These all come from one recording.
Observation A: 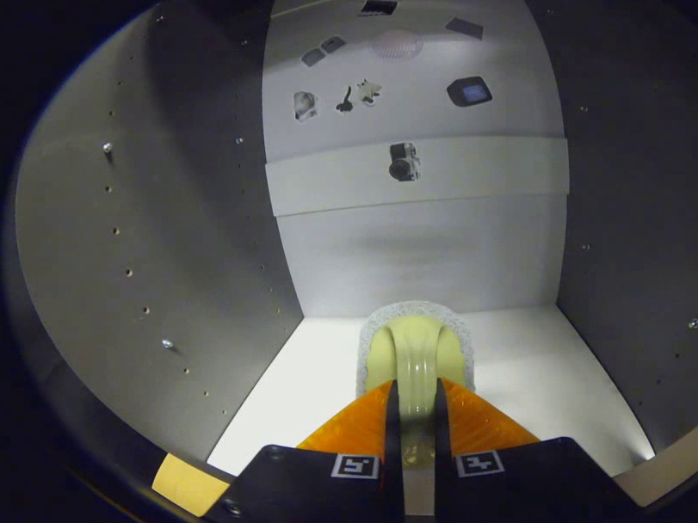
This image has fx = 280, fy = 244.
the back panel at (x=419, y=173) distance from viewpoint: 283 mm
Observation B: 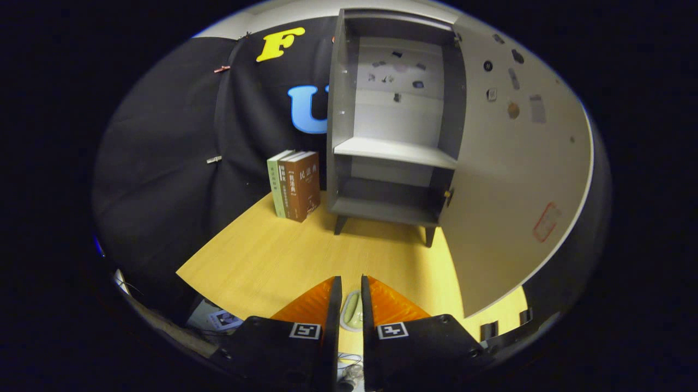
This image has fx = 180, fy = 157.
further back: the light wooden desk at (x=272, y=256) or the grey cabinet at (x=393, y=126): the grey cabinet
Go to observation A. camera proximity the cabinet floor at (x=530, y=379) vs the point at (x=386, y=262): the cabinet floor at (x=530, y=379)
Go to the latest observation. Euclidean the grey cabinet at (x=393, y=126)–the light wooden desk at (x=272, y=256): 691 mm
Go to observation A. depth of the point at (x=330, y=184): 314 mm
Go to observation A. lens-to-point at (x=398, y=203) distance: 302 mm
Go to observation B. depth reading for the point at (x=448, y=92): 457 mm
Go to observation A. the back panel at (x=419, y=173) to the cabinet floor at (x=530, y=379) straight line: 266 mm
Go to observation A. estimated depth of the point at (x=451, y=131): 259 mm
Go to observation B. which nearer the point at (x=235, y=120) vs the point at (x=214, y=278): the point at (x=214, y=278)
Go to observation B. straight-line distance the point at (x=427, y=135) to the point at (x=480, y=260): 579 mm
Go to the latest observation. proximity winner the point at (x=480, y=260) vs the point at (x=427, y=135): the point at (x=480, y=260)
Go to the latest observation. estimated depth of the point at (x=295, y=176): 568 mm
